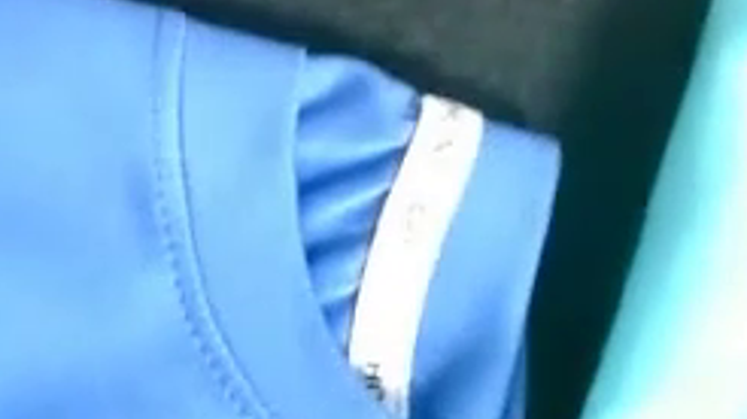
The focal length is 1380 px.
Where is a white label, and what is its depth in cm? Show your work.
Position in the image: (408, 244)
Endpoints: (372, 391), (450, 100)
Size in the image = √((450 − 372)² + (391 − 100)²) = 301 px
Physical size ≈ 5.1 cm
Depth = focal length × physical size / size in the image = 1380 × 5.1 / 301 = 23.4 cm
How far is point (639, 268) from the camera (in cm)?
22.4
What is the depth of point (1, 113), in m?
0.233
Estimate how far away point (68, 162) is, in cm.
23.6
